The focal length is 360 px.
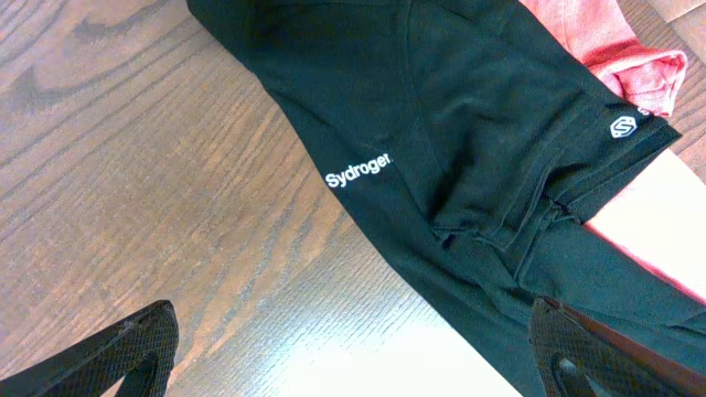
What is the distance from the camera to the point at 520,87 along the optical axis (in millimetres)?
291

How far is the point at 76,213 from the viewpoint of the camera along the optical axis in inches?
12.03

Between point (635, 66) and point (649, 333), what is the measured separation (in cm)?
22.5

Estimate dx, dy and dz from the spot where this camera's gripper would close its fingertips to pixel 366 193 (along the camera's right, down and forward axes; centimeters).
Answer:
(1.5, -3.8, 20.9)

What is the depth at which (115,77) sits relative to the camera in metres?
0.306

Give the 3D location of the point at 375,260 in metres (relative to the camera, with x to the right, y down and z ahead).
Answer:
(0.022, 0.055, 0.311)

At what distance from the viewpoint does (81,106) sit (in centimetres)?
30.5

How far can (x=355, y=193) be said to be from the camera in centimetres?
30.5

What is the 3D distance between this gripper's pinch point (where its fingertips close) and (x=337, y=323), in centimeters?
22.9

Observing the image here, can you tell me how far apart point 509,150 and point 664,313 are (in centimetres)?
18.5

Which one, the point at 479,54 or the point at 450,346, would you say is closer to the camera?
the point at 479,54

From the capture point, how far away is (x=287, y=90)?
0.992 feet

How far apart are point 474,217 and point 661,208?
6.55 inches

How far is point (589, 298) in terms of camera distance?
29.0cm

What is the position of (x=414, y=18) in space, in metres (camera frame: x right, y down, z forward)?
(0.053, -0.147, 0.293)

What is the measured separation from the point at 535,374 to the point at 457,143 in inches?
8.22

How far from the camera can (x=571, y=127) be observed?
291mm

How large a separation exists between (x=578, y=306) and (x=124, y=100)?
420 millimetres

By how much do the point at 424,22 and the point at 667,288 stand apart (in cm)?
29.5

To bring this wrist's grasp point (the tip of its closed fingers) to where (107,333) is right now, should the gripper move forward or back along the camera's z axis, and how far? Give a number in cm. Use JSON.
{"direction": "back", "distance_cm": 1.8}

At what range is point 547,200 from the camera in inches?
11.63

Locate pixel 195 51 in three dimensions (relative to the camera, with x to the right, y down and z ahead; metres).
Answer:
(-0.133, -0.126, 0.308)

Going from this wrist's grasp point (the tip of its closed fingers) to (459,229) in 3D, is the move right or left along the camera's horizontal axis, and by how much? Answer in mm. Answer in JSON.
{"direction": "right", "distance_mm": 89}
